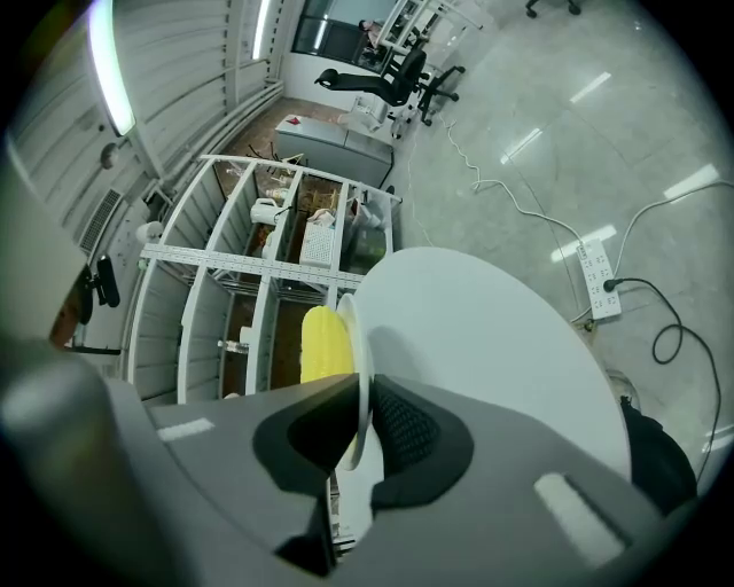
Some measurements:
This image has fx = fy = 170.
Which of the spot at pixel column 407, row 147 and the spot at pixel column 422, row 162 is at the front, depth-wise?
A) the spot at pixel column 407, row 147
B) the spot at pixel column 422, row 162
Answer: B) the spot at pixel column 422, row 162
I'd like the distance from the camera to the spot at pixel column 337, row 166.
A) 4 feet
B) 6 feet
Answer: B) 6 feet
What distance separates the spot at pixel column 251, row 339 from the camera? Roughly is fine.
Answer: 3 feet
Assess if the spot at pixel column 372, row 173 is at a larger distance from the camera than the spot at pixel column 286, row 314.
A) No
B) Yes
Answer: B) Yes
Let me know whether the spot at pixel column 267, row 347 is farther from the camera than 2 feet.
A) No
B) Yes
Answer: B) Yes
